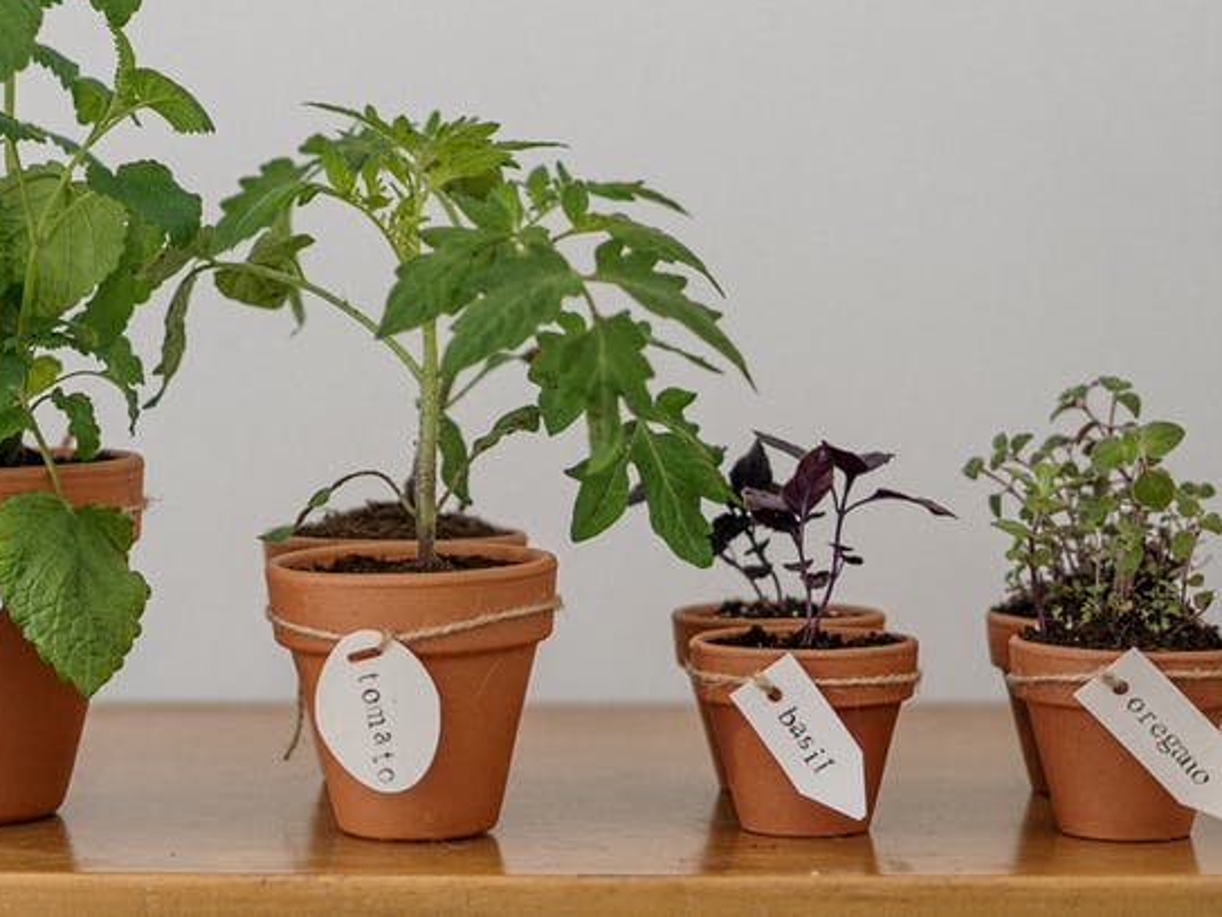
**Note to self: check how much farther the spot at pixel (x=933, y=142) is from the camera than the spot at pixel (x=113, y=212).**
32 centimeters

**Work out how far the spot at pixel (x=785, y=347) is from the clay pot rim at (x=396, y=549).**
35 centimeters

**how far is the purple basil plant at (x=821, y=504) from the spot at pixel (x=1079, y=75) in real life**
31 centimeters

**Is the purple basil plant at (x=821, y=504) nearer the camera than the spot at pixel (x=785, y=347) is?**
Yes

